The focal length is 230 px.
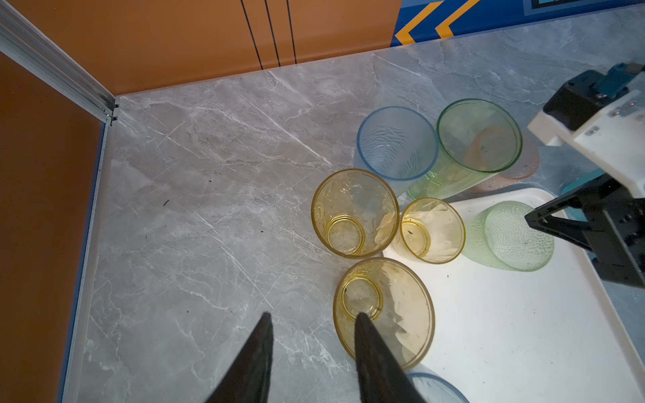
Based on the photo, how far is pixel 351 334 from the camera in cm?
19.3

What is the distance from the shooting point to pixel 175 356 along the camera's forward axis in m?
0.312

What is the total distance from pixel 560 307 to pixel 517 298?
5.2 centimetres

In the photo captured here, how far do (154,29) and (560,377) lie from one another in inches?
29.61

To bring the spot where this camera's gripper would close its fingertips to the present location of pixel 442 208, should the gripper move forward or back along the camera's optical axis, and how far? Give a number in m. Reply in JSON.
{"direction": "forward", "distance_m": 0.183}

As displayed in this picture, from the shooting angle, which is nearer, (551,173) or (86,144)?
(551,173)

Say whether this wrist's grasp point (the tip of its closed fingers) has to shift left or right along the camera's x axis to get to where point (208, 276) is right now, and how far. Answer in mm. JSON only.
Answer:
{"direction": "left", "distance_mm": 159}

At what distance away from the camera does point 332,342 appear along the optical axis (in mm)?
306

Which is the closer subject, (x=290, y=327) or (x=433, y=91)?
(x=290, y=327)

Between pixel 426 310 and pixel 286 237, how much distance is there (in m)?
0.215

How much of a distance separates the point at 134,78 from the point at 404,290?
59.6 centimetres

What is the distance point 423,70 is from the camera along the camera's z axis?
0.434 meters

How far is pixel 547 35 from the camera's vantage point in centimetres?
44.2

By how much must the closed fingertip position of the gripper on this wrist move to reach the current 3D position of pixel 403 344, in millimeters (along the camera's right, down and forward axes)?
(80, 71, 106)

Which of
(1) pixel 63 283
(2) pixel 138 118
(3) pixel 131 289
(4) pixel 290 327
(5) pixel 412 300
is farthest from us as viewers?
(2) pixel 138 118

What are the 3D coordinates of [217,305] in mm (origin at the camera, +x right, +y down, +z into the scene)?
(-140, 146, 328)

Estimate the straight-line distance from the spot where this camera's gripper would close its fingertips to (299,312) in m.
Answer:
0.247

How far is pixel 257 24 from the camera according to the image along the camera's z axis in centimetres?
40.3

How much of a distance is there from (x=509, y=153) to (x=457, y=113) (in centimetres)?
6.4

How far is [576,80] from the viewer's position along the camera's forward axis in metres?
0.187

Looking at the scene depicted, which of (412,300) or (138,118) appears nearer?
(412,300)

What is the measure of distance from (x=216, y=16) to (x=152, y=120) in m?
0.214

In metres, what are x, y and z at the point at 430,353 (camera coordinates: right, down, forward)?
(0.151, 0.189, 0.293)

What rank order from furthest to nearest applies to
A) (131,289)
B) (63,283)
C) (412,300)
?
1. (63,283)
2. (131,289)
3. (412,300)

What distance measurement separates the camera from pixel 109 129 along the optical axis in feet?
1.454

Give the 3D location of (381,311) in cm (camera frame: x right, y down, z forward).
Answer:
(9.2, 14.5, 30.9)

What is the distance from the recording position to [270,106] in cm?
42.8
